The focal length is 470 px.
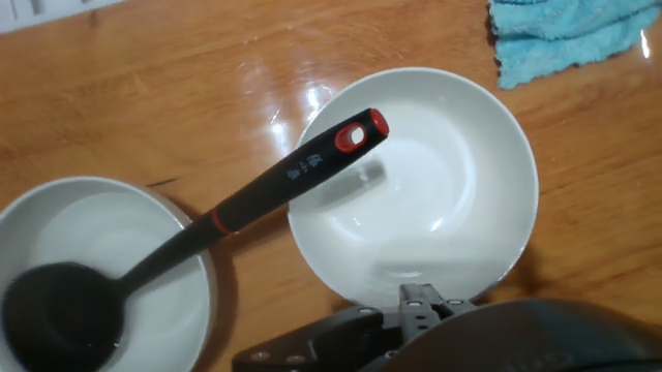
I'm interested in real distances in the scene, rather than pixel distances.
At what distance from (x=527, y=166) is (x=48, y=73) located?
1.374 ft

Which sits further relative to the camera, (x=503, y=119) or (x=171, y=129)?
(x=171, y=129)

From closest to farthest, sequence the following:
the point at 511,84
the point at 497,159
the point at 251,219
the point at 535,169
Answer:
1. the point at 251,219
2. the point at 535,169
3. the point at 497,159
4. the point at 511,84

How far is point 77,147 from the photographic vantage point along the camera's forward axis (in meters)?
0.426

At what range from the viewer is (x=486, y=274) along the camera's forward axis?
0.349m

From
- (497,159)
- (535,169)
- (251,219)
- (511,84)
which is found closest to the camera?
(251,219)

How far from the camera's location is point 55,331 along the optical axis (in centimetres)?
38.4

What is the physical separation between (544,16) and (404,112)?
14.1 centimetres

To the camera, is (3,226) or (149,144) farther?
(149,144)

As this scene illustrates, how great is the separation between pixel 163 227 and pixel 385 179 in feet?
0.638

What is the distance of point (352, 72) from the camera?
0.423m

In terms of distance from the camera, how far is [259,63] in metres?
0.424

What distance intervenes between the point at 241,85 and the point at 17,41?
8.23 inches

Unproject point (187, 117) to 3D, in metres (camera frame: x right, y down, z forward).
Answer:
(-0.136, -0.064, 0.425)

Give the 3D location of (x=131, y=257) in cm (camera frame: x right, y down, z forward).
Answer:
(-18.0, 6.1, 41.0)

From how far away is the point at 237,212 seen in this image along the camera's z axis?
0.993 ft

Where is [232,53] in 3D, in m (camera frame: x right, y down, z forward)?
(-0.095, -0.122, 0.424)

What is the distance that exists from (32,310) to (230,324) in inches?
6.25

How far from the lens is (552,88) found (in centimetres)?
42.0

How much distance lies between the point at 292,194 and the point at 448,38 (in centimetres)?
23.0

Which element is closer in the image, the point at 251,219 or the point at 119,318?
the point at 251,219

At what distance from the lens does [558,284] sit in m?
0.421

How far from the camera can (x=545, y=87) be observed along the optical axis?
16.54 inches
